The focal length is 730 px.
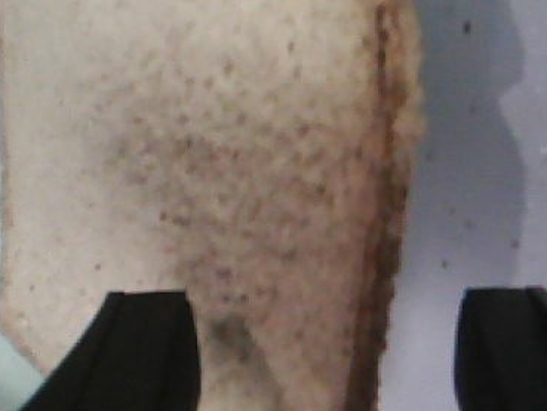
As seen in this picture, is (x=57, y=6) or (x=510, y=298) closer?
(x=510, y=298)

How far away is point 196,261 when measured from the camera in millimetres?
139

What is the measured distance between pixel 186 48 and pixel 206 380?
62 millimetres

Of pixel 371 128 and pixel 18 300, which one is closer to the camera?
pixel 371 128

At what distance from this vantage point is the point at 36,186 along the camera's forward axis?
168 mm

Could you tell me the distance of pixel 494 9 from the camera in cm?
13.4

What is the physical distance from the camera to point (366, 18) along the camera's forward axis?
4.27 inches

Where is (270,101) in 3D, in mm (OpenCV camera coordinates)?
(-1, -17, 122)

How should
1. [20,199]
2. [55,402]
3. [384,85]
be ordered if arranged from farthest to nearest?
[20,199] → [384,85] → [55,402]

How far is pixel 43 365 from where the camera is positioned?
18.1 centimetres

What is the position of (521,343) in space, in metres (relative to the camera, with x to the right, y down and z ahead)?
(0.033, 0.018, 0.098)

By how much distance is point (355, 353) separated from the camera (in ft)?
0.40

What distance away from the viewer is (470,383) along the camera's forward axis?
0.11m

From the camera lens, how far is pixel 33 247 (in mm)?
174

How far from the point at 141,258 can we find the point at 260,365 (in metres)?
0.03

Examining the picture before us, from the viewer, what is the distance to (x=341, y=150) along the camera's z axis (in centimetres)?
11.5

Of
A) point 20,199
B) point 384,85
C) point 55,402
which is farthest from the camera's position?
point 20,199

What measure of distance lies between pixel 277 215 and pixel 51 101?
6.2 centimetres

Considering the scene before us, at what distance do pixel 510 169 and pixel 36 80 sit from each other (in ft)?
0.33

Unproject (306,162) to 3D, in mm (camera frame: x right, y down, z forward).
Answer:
(5, -7, 120)

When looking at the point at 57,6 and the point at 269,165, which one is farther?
the point at 57,6

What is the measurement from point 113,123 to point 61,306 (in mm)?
48

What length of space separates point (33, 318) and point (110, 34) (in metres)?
0.07
